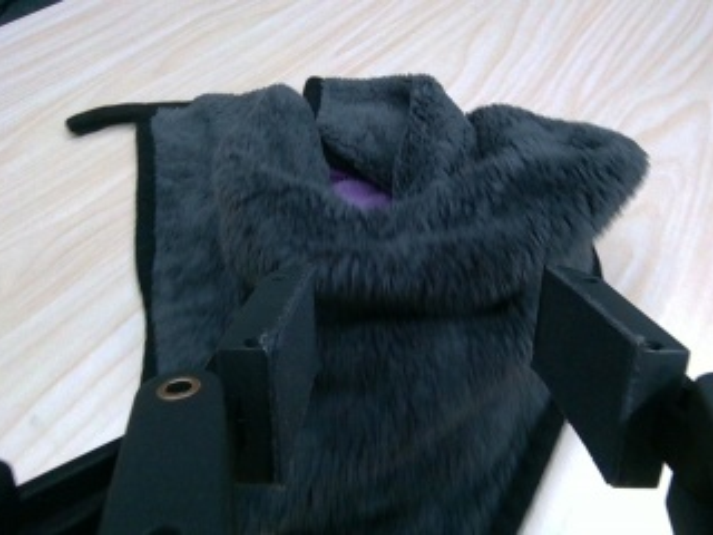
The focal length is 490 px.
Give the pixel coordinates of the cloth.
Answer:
(415,224)

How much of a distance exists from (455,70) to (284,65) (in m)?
0.10

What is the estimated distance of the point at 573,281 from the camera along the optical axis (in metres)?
0.09

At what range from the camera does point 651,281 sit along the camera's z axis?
19.0cm

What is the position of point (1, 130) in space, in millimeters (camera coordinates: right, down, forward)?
(-179, -69, 254)

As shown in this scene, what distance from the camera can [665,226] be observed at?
20.6cm

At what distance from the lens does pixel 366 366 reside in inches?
5.55

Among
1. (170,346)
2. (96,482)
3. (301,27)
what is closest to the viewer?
(96,482)

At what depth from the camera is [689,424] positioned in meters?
0.06

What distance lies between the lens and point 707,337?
17.5 cm

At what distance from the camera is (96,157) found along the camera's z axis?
0.24m

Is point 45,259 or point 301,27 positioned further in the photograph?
point 301,27

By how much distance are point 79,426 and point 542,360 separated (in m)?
0.15

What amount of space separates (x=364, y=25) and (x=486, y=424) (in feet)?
0.85

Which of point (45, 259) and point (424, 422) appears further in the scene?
point (45, 259)

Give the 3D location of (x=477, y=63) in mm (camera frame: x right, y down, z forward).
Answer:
(71, -119, 278)

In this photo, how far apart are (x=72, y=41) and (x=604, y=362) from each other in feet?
1.13

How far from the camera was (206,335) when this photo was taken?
6.91 inches
